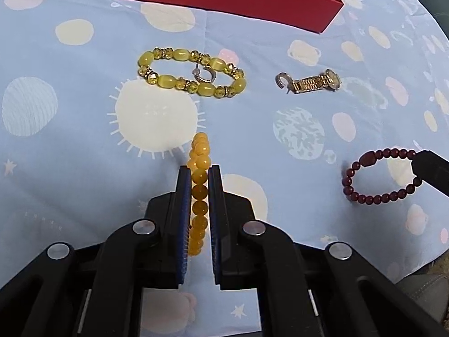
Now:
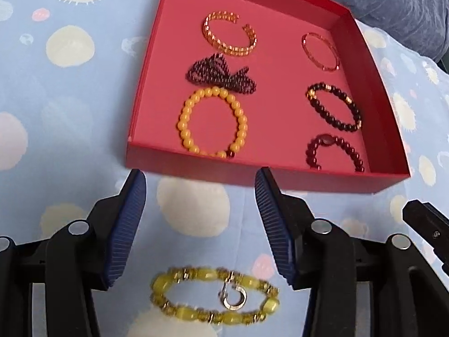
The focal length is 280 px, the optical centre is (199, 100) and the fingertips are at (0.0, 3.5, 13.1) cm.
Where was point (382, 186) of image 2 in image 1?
[324, 22]
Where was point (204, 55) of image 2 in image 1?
out of view
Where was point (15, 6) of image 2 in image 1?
out of view
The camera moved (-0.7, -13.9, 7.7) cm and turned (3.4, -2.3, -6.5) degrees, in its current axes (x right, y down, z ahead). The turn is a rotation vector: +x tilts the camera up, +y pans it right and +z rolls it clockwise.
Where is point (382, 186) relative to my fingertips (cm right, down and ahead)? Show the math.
In image 1: (324, 22)
Lens distortion: too large to triangulate
Estimated depth ≈ 20.6 cm
Right of the camera ≈ 16.6 cm
Down from the camera ≈ 7.8 cm
From the fingertips = (right, down, depth) - fingertips = (16.6, 7.8, 20.6) - (0.0, 3.5, 13.1) = (16.6, 4.3, 7.5) cm
Between the fingers? no
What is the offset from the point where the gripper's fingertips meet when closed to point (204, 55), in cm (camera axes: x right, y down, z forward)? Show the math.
In image 1: out of view, so can't triangulate
Estimated depth ≈ 26.3 cm
Right of the camera = (x - centre x) · depth / focal length = (204 - 199) · 26.3 / 280 = 0.5 cm
Down from the camera = (y - centre y) · depth / focal length = (55 - 100) · 26.3 / 280 = -4.2 cm
From the fingertips = (right, down, depth) - fingertips = (0.5, -4.2, 26.3) - (0.0, 3.5, 13.1) = (0.5, -7.7, 13.2) cm
Between the fingers? no
